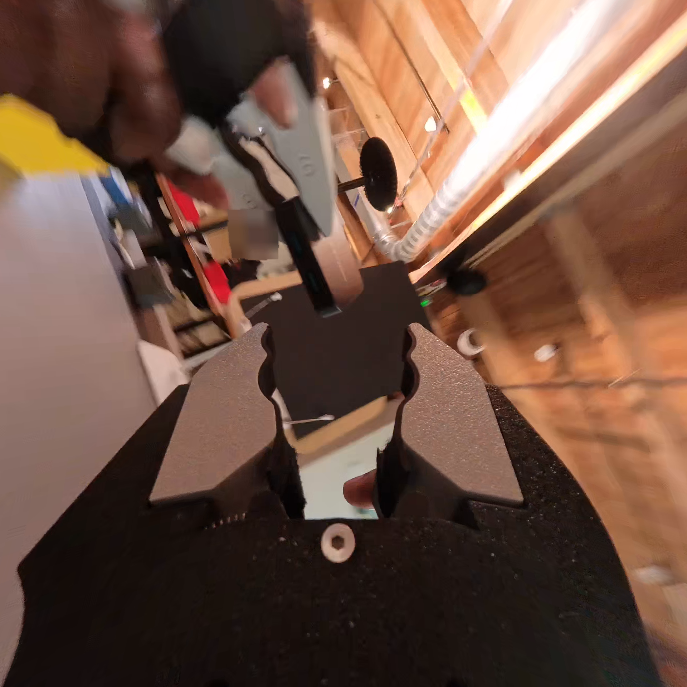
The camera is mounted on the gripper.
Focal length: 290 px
Q1. Out of the spot at 140,203 and the spot at 299,126, which is closer in?
A1. the spot at 299,126

Q2. How far is the spot at 55,29 to the spot at 332,296? Round it.
A2. roughly 11cm

Q3. Depth of the spot at 55,29 from the viewer? Round it.
A3. roughly 7cm

Q4. Is the spot at 187,591 more than 8cm from where the picture was taken?
A4. no

Q5. Which of these two is further from the camera: the spot at 410,457, the spot at 242,195?
A5. the spot at 242,195

Q6. How far is the spot at 299,126 to the spot at 140,203? Round it.
A6. roughly 64cm

Q7. Depth of the spot at 332,296 from the viewer? Round it.
A7. roughly 15cm

